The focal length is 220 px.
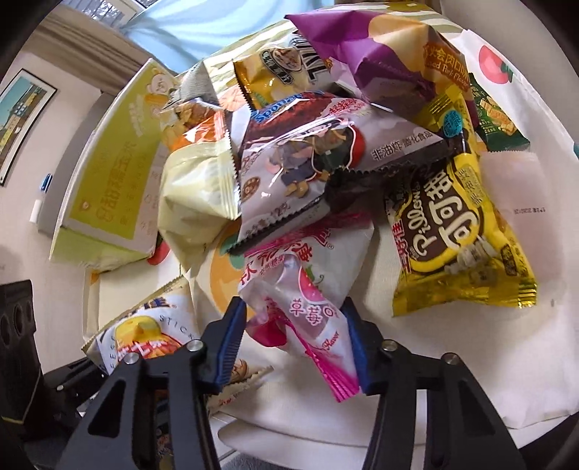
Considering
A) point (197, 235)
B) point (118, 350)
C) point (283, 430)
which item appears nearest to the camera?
point (118, 350)

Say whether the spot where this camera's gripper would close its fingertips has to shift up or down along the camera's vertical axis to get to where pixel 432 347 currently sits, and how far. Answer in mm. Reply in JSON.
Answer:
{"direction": "down", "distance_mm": 24}

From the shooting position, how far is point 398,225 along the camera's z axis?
102 millimetres

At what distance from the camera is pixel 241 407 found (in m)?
0.14

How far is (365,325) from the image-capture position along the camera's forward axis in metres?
0.08

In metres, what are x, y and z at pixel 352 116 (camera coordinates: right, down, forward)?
(0.032, -0.067, 0.096)

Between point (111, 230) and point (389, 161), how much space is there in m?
0.25

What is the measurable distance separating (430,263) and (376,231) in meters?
0.06

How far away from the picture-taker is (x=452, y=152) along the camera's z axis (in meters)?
0.07

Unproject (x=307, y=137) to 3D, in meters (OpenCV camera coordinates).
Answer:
(0.009, -0.054, 0.100)

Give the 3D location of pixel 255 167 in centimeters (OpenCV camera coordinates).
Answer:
(-1.7, -4.0, 10.8)

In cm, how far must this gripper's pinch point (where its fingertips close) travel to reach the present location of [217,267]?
8.8

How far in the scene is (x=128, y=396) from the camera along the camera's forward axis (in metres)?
0.04

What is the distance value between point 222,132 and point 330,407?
20.2 cm

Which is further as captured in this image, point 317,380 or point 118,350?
point 317,380

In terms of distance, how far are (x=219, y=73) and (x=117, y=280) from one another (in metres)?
0.92

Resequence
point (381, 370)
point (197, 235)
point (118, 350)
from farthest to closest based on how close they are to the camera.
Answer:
1. point (197, 235)
2. point (118, 350)
3. point (381, 370)

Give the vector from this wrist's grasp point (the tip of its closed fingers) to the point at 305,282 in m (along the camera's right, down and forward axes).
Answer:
(0.005, -0.023, -0.044)

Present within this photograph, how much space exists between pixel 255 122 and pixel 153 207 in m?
0.18

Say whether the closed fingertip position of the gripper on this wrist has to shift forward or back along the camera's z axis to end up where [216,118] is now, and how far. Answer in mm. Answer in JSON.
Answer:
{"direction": "forward", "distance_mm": 20}

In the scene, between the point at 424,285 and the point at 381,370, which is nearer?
the point at 381,370

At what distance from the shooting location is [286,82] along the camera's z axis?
14.8cm

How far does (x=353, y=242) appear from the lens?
0.339 feet

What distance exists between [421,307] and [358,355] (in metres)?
0.06

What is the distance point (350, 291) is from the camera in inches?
5.32

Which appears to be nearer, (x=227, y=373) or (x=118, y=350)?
(x=227, y=373)

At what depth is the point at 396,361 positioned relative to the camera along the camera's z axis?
0.197 ft
